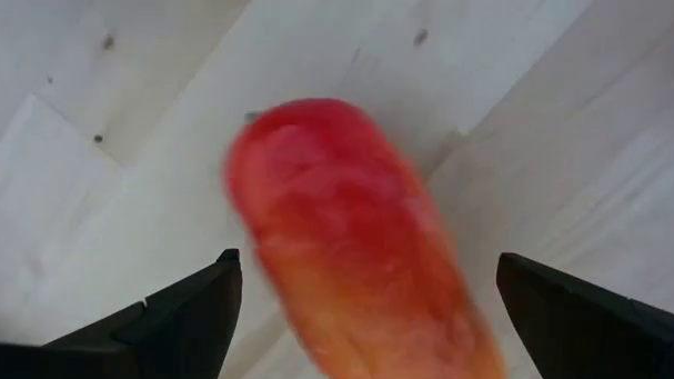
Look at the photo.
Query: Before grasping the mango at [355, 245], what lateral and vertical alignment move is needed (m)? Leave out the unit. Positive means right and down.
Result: -0.005, -0.010
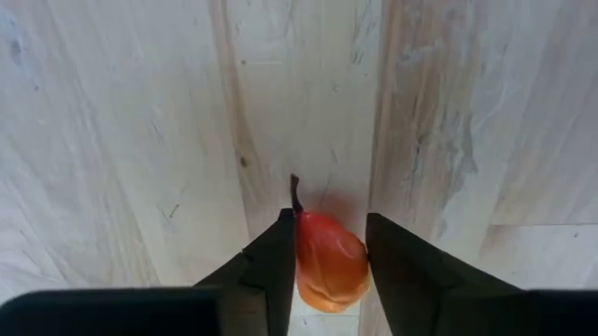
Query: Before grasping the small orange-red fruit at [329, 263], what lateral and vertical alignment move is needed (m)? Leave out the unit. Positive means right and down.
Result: -0.001, 0.007
